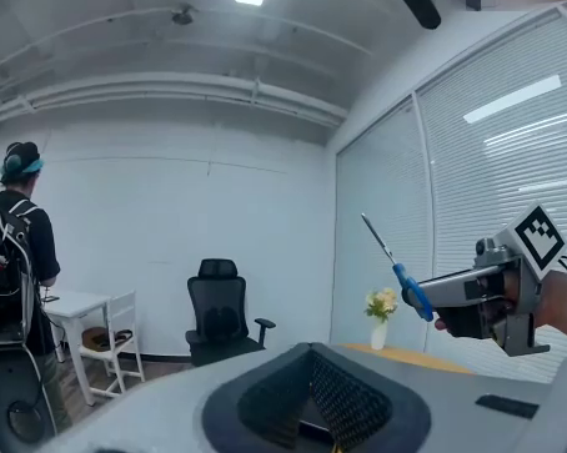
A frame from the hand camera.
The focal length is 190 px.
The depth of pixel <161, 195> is 186 cm.
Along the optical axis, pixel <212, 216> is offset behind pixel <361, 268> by 47 cm.
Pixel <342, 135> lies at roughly 200 cm from the camera.
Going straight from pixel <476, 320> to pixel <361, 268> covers 144 cm.
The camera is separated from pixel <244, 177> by 209 cm.
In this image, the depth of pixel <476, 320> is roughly 13 cm.
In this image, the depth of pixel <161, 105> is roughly 199 cm.
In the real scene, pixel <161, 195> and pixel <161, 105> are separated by 119 cm, point to point.
